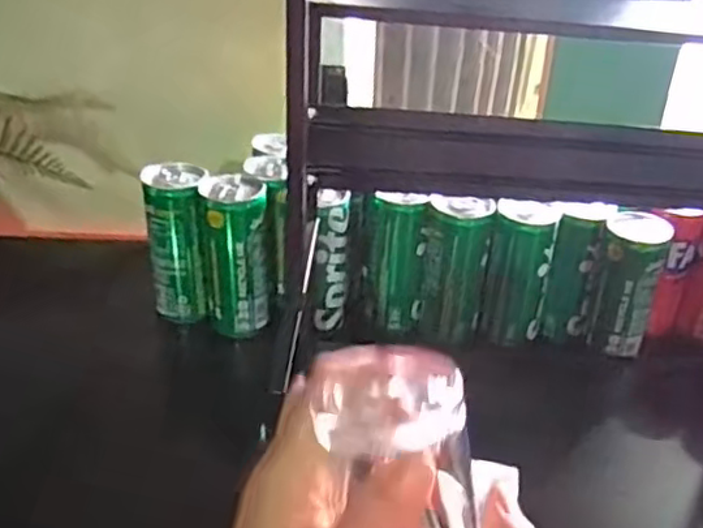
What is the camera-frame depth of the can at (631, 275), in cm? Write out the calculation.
Edge pixels: (644, 212), (607, 355)
Physical size across the line of sight ≈ 12.9 cm
Apparent size = √((644 − 607)² + (355 − 212)²) = 148 px
Focal length ≈ 750 px
Distance = focal length × physical size / apparent size = 750 × 12.9 / 148 = 65.4 cm
